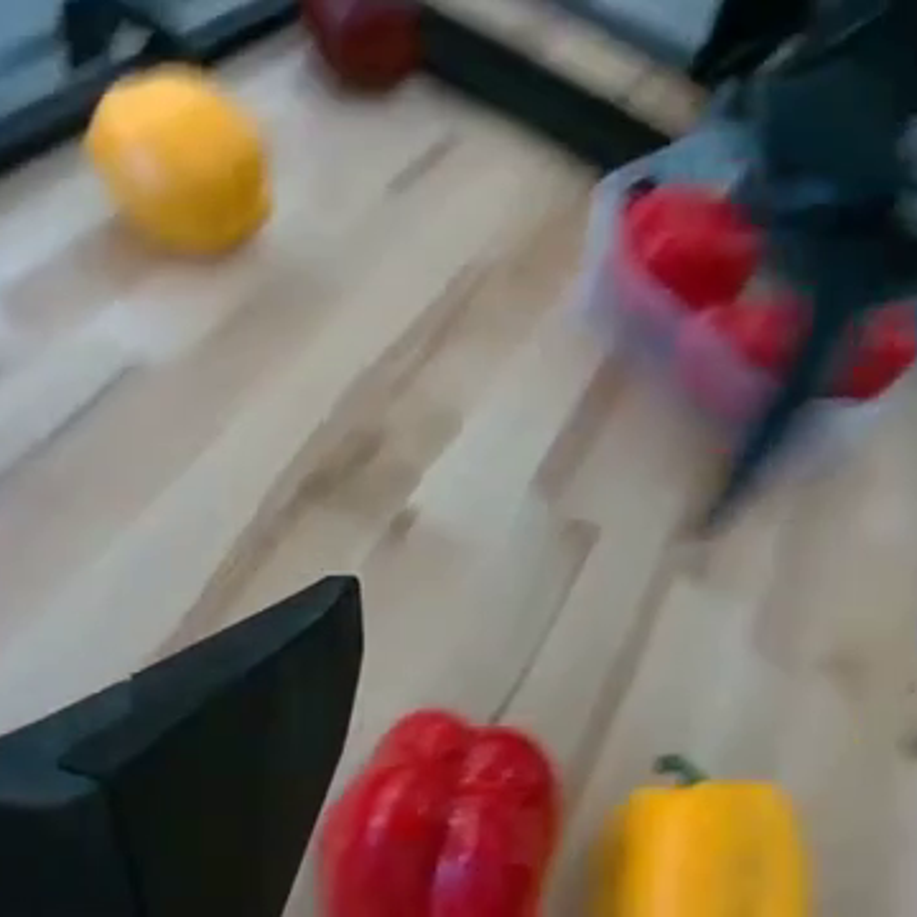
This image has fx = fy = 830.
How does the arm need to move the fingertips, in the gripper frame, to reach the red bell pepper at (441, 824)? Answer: Left: 5.1 centimeters, then down: 13.0 centimeters, then forward: 9.9 centimeters
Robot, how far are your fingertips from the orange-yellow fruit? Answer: 39.2 centimeters
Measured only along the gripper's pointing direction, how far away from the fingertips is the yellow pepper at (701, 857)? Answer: 11.3 centimeters
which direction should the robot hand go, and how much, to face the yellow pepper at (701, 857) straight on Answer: Right: 3.1 centimeters, then down: 15.7 centimeters
